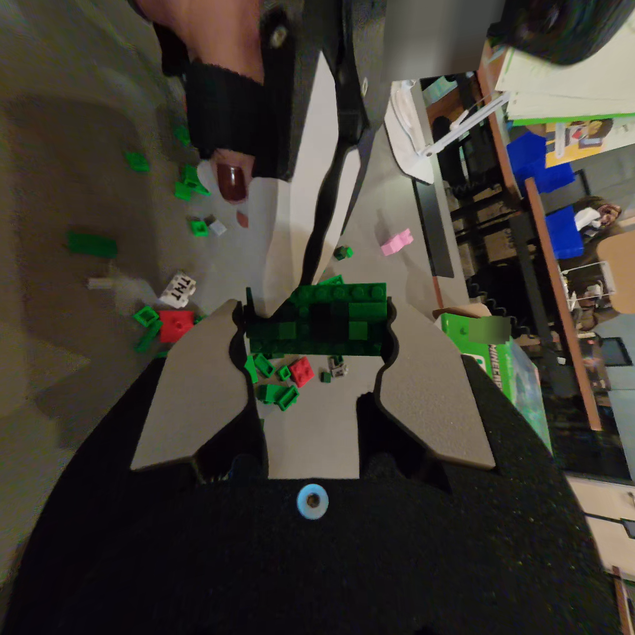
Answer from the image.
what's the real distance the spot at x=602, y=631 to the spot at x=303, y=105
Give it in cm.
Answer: 12.8 cm
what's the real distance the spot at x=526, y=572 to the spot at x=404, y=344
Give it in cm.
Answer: 6.0 cm
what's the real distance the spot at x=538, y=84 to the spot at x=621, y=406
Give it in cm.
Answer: 383.7 cm
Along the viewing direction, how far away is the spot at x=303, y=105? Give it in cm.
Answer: 8.3 cm
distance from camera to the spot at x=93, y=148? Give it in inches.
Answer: 5.1 in
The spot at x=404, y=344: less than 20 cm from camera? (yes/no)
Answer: yes
